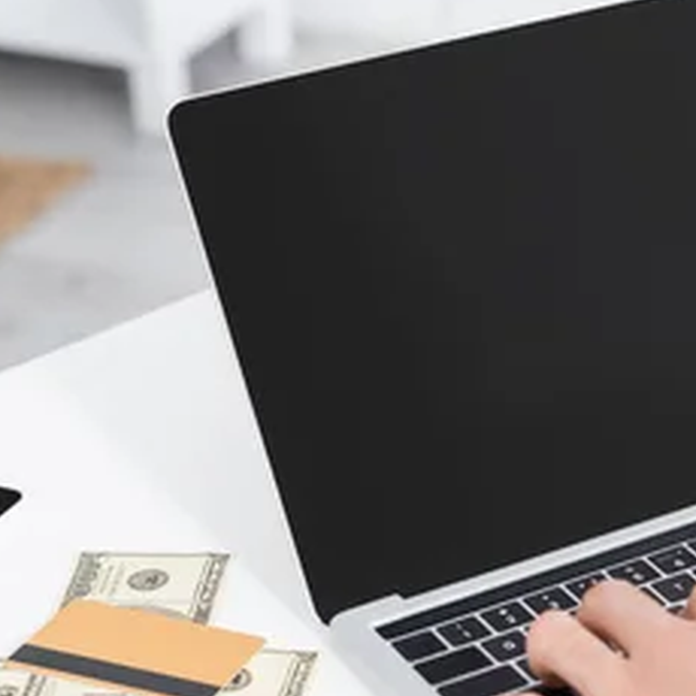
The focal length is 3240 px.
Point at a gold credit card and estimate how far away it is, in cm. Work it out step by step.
Location: (137, 652)
Endpoints: (13, 652), (249, 661)
Apparent size = √((249 − 13)² + (661 − 652)²) = 236 px
True size ≈ 8.8 cm
Distance = focal length × true size / apparent size = 3240 × 8.8 / 236 = 120.8 cm
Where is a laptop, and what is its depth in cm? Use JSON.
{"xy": [597, 370], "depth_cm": 127.7}
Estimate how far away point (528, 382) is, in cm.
126.3
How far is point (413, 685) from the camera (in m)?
1.178
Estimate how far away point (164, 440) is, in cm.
134.2
